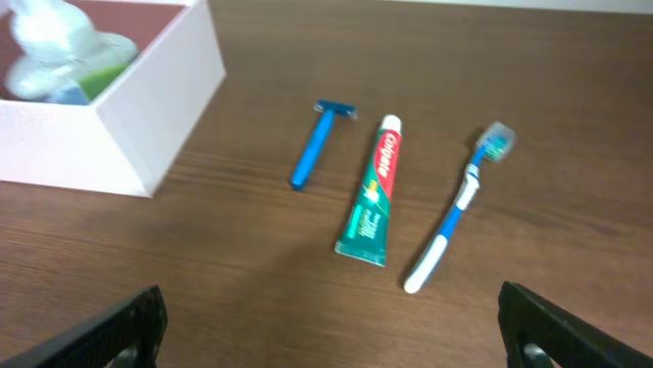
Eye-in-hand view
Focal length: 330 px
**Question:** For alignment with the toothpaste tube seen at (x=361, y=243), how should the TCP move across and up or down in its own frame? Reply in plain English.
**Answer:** To line the gripper up with the toothpaste tube seen at (x=361, y=243) in its own frame, it should move 1.0 in right and 2.6 in down.

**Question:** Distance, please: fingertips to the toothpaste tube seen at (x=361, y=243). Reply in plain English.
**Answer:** I'd put it at 5.6 in.

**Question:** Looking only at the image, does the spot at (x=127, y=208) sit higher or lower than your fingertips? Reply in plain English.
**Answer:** In the image, the spot at (x=127, y=208) appears higher than the fingertips.

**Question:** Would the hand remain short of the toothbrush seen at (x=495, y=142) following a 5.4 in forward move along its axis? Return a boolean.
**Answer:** True

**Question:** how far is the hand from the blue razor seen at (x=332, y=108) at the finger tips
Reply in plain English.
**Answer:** Around 10.5 in to the blue razor seen at (x=332, y=108).

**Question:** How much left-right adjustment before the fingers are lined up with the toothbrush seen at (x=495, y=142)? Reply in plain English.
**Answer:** Approximately 6.0 in right.

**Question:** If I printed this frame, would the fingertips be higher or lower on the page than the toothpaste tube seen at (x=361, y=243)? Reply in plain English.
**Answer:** The fingertips are lower in the frame.

